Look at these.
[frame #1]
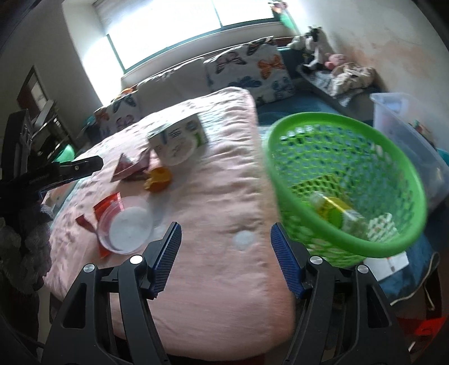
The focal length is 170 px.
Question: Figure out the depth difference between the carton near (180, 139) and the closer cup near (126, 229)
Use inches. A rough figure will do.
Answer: 3 in.

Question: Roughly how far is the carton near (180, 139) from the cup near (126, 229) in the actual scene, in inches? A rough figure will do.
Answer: 7 in.

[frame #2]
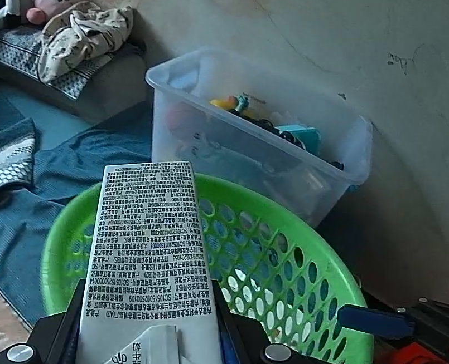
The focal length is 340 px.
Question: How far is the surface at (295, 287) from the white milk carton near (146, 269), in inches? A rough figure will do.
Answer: 11 in.

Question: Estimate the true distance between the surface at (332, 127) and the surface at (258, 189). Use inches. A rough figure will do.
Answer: 12 in.

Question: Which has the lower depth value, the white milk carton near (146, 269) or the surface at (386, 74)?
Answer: The white milk carton near (146, 269).

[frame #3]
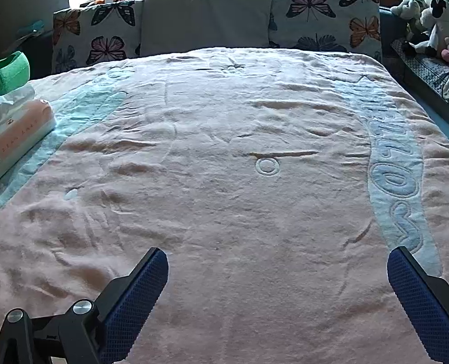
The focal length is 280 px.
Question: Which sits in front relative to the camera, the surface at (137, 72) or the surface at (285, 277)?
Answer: The surface at (285, 277).

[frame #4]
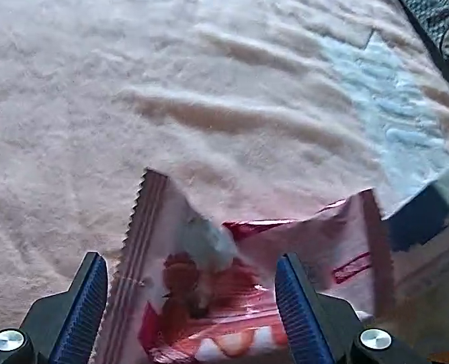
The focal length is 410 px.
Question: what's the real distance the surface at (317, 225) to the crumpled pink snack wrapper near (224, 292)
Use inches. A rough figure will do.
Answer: 2 in.

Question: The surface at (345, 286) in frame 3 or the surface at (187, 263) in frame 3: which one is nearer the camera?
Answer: The surface at (345, 286) in frame 3.

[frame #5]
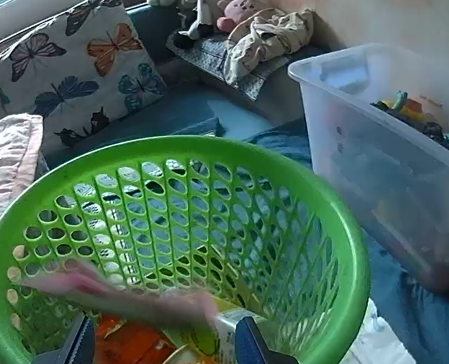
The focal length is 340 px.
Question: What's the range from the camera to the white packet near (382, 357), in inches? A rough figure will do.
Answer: 16 in.

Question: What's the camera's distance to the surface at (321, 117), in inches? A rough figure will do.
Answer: 23 in.

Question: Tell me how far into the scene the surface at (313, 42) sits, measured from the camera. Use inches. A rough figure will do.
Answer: 36 in.

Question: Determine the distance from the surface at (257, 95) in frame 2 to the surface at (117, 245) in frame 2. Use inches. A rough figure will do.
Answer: 31 in.

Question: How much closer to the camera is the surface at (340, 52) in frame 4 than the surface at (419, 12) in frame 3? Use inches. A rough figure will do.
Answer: 25 in.

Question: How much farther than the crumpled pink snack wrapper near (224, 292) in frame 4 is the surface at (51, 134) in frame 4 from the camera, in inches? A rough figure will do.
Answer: 1 in.

